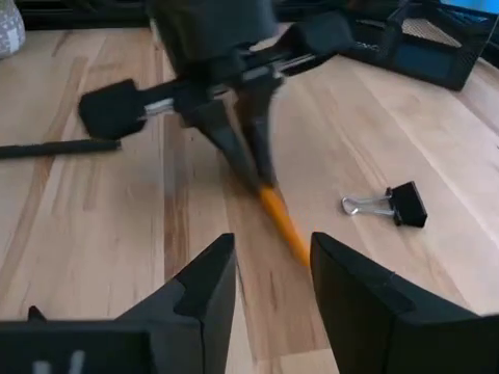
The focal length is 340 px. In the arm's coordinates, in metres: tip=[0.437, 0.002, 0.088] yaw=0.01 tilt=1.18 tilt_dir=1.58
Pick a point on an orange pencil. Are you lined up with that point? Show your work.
Orange pencil: pixel (274, 207)
Going straight down, the gripper lands at: (266, 355)
Offset right in the image ≈ 0.010 m
Offset up in the image ≈ 0.097 m
Image right, in the arm's axes = (cos(yaw), sin(yaw)) = (cos(0.01), sin(0.01)) = (1.000, 0.010)
Image up, in the arm's axes = (-sin(yaw), cos(yaw)) = (-0.010, 1.000)
Move = offset right * image right + offset up * image up = 0.010 * (1.000, 0.010) + 0.097 * (-0.010, 1.000) = (0.009, 0.097) m
Target = tip + move = (0.437, 0.002) + (0.009, 0.097) = (0.446, 0.099) m
Distance to move = sqrt(0.009^2 + 0.097^2) = 0.097 m
Lined up (within 0.02 m)? 0.097 >= 0.02, so no
